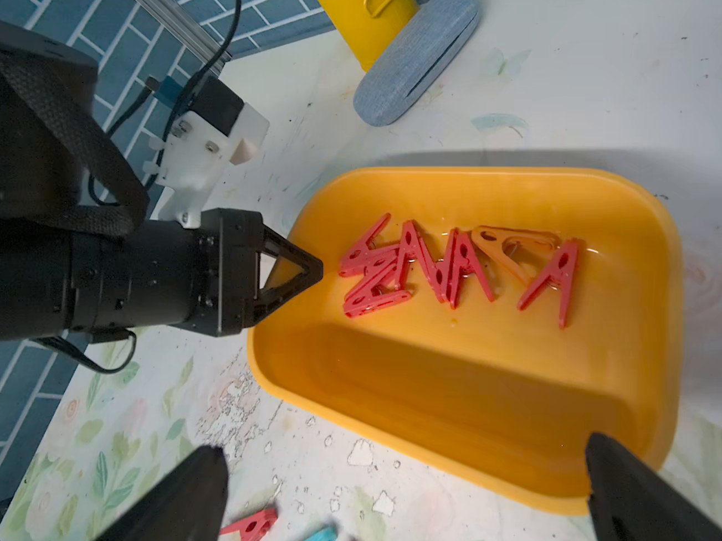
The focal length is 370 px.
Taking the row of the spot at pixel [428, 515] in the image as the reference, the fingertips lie above it.
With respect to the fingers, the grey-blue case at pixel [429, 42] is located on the right.
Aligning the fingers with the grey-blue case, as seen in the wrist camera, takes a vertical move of 3.4 in up.
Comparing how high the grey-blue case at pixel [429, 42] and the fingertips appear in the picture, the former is higher.
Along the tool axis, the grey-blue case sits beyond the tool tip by 14.0 in.
